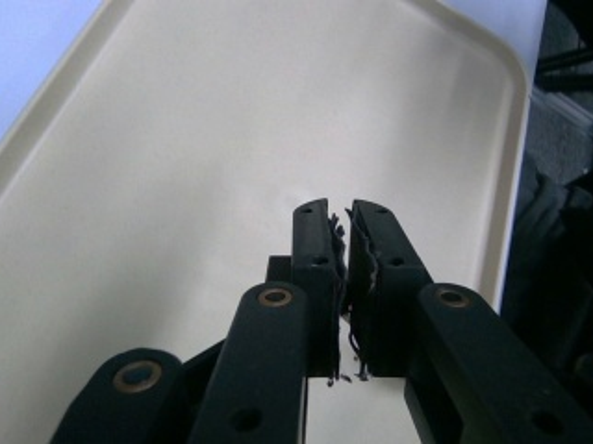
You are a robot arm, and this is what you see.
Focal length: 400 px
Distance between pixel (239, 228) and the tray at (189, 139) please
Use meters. 0.055
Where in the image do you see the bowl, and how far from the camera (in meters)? Not in frame.
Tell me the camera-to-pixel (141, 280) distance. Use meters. 0.189
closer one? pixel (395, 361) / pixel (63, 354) pixel (395, 361)
